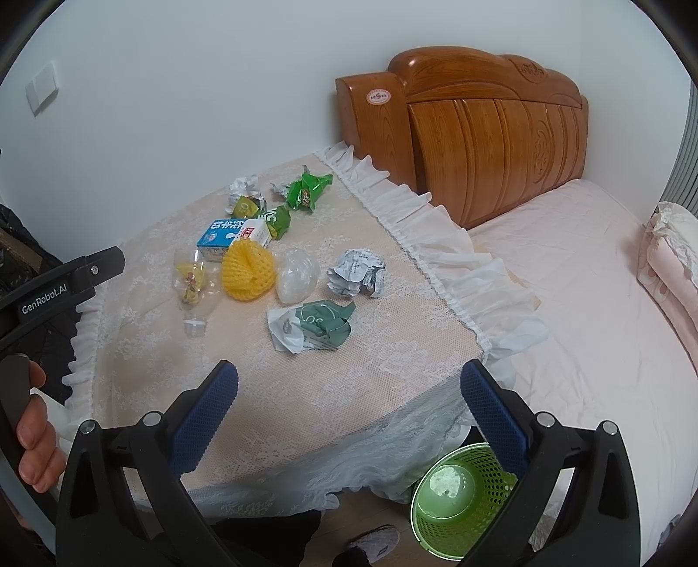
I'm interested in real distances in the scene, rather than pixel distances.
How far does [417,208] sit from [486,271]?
0.522ft

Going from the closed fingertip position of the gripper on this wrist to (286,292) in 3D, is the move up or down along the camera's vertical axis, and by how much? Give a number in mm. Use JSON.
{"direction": "up", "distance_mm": 30}

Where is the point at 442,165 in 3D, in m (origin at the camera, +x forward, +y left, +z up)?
(0.595, -0.234, 0.305)

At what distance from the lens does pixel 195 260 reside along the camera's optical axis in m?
0.414

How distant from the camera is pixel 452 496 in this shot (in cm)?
53.4

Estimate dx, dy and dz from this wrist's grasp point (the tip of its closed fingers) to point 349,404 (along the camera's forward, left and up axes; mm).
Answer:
(114, 0, -76)

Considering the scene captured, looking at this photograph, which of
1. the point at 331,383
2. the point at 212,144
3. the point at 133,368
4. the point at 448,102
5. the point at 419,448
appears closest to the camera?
the point at 331,383

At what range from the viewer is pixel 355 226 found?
410 millimetres

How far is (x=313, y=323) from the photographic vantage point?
0.866 feet

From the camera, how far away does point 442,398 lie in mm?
277

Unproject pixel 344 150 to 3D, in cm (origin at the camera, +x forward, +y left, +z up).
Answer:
(57.6, 0.9, 32.3)

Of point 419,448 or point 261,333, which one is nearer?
point 261,333

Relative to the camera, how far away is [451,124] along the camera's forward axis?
0.555 metres

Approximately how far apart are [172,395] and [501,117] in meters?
0.997

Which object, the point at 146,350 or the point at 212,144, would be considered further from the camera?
the point at 212,144

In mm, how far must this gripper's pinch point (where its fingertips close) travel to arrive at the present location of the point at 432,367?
158

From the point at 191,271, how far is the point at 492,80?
89.7 cm

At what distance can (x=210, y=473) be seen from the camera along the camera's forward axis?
0.201m

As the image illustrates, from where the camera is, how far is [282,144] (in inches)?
22.06

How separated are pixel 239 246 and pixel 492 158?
73.3 cm

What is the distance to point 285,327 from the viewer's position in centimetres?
25.9

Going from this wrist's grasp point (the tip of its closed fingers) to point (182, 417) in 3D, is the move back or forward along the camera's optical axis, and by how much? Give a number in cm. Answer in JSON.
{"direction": "back", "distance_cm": 6.3}

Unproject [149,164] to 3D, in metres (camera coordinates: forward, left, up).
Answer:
(0.430, 0.442, 0.273)

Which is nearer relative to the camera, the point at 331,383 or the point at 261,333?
the point at 331,383

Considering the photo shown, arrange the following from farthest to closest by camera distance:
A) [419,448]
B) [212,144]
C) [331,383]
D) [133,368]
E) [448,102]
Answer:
[448,102] → [212,144] → [419,448] → [133,368] → [331,383]

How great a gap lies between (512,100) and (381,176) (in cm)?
61.4

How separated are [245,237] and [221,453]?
0.284 metres
